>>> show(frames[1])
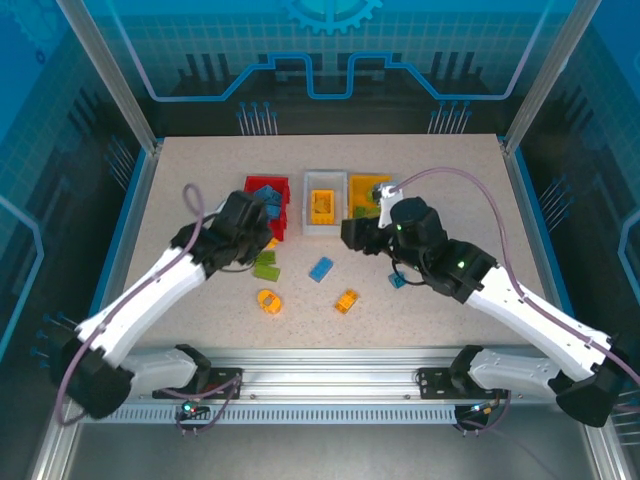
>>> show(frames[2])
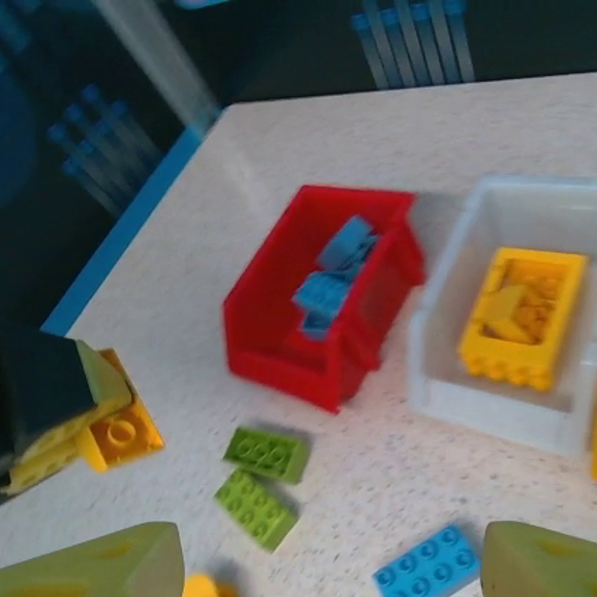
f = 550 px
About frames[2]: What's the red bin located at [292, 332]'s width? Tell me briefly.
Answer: Around 13.1 cm across.
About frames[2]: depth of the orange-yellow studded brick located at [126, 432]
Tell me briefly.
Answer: Estimated at 27.1 cm.
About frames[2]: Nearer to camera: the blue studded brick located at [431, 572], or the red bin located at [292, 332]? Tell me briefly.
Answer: The blue studded brick is closer to the camera.
